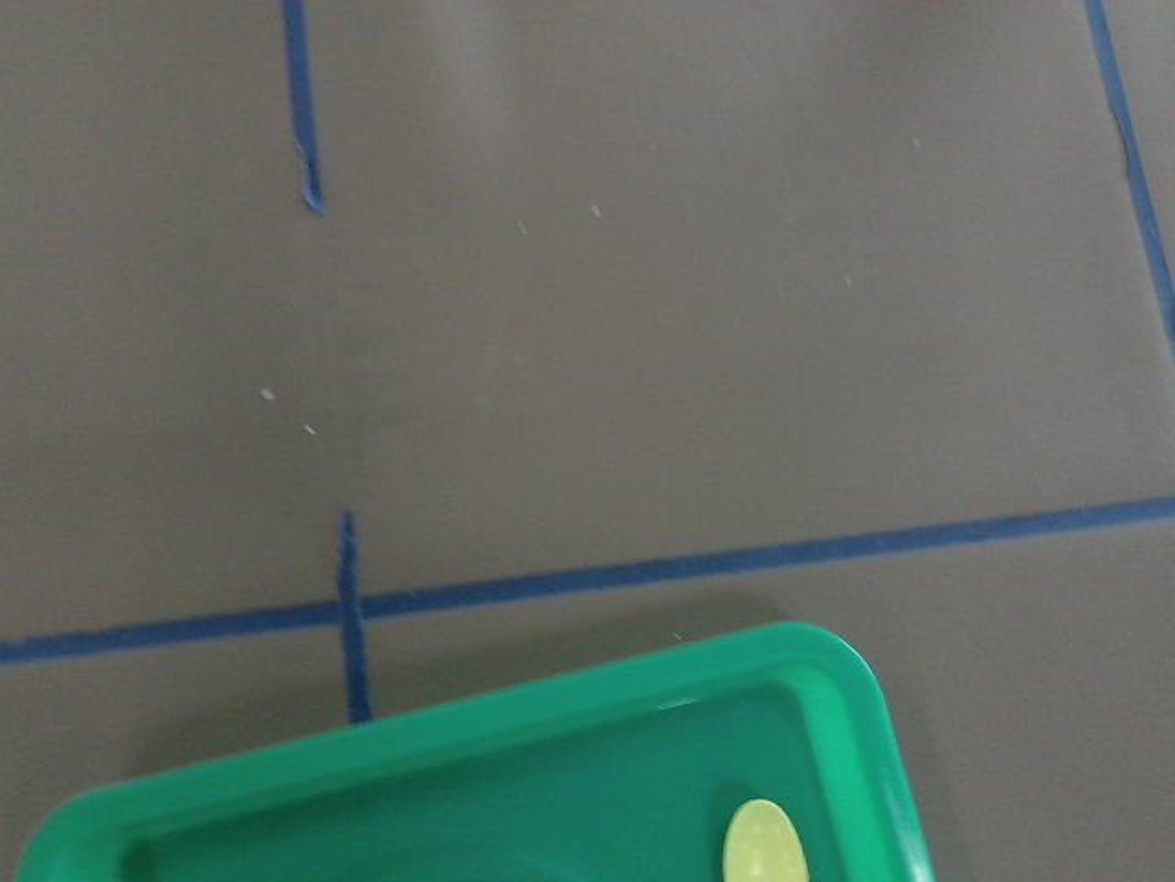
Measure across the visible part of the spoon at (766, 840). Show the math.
Physical size ≈ 3.0 cm
Endpoints: (726, 840), (797, 840)
Size in the image = 797 - 726 = 71 px
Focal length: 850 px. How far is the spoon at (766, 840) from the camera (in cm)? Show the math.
Depth = focal length · physical size / size in the image = 850 · 3.0 / 71 = 35.9 cm
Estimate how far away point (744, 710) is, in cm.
36.0
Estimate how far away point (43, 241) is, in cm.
37.1
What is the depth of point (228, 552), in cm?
35.6
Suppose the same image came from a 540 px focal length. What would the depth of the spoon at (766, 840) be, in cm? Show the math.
Depth = focal length · physical size / size in the image = 540 · 3.0 / 71 = 22.8 cm
